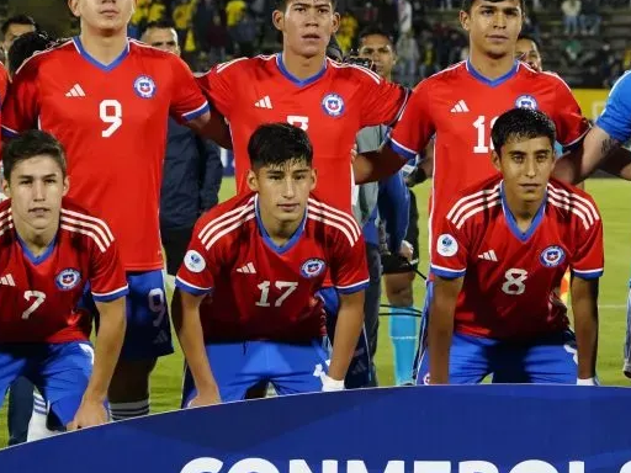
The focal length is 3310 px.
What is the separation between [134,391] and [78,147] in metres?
1.16

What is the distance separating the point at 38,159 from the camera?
11.0m

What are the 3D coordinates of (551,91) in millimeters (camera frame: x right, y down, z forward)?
(951, -584, 13295)

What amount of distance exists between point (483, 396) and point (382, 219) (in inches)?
356

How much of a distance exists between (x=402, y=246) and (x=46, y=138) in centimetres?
712

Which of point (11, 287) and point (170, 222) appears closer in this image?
point (11, 287)

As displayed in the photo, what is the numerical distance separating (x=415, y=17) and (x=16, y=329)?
47695 millimetres

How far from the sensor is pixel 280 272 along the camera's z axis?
39.0ft

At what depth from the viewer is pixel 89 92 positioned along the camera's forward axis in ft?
41.4

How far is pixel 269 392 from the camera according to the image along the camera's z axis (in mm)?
12083

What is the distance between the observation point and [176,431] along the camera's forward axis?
9.12 meters

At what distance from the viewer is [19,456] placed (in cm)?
908

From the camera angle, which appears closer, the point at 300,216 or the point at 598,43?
the point at 300,216

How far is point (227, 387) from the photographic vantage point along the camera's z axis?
474 inches

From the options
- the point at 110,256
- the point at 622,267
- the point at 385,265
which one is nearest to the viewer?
the point at 110,256

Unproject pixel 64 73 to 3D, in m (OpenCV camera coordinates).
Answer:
(-0.96, -0.63, 12.70)

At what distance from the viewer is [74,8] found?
13.0 m

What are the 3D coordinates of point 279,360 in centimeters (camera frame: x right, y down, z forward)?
(-13, 45, 1207)

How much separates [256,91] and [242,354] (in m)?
1.41

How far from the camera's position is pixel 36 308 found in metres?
11.5

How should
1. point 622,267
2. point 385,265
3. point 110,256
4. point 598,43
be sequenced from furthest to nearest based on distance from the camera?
point 598,43 → point 622,267 → point 385,265 → point 110,256

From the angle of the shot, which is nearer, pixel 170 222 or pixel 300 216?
pixel 300 216

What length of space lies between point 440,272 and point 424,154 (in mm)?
2416
